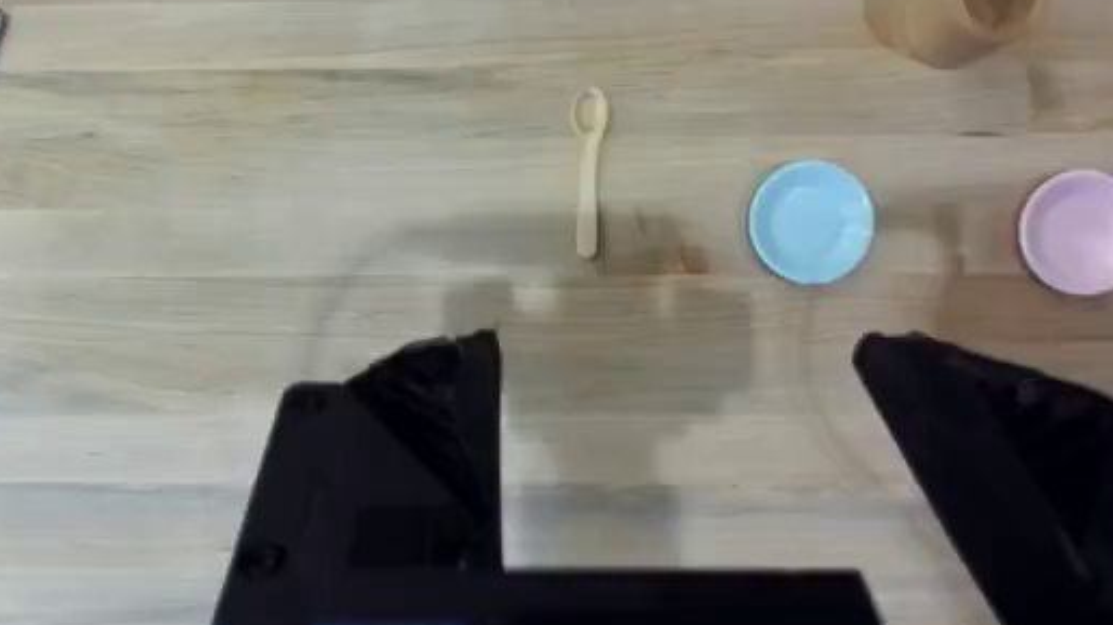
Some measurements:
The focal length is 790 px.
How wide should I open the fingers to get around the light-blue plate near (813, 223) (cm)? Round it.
My estimate is 8 centimeters.
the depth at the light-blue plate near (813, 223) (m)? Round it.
Maybe 0.51 meters.
